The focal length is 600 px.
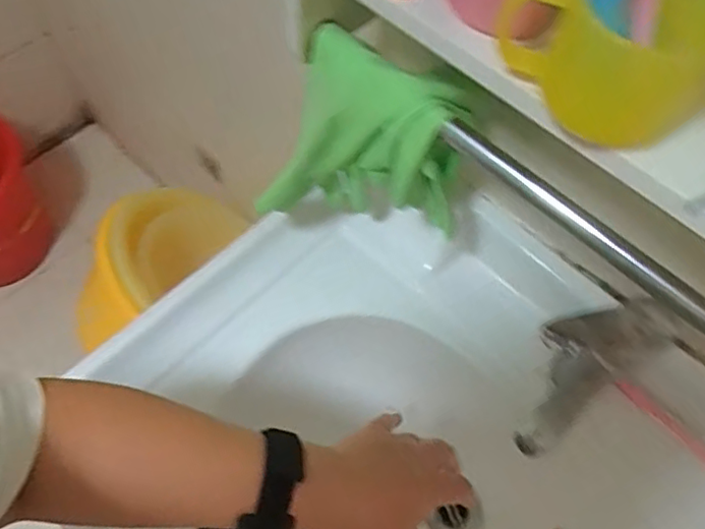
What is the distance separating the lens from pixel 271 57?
127.3 cm

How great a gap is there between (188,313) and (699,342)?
44.0cm

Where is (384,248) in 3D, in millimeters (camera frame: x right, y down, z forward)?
(33, -17, 638)

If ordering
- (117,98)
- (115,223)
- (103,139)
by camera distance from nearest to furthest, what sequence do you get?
(115,223), (117,98), (103,139)

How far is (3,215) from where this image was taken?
4.324ft

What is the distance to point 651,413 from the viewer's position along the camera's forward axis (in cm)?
53.2

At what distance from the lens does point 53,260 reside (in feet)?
4.76

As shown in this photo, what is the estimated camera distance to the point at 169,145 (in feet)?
5.11

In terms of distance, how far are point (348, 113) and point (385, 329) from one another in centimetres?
25.8

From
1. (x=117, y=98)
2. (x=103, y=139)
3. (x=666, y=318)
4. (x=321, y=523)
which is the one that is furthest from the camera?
(x=103, y=139)

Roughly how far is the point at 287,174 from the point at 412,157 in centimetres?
11.9

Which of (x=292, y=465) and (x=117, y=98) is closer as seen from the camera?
(x=292, y=465)

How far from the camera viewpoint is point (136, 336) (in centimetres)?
55.8

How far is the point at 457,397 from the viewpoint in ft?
2.29

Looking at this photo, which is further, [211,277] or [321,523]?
[211,277]

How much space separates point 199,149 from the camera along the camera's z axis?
5.138 feet

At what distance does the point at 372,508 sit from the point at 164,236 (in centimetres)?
78.1

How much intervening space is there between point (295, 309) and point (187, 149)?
1.08 m

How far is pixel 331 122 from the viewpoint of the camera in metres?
0.47

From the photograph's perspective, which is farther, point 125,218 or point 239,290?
point 125,218

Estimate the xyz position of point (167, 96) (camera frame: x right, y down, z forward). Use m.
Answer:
(-0.418, -0.380, 1.362)

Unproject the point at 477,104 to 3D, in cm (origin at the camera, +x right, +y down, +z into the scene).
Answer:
(9.8, -12.6, 47.4)

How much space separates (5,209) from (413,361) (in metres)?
1.07
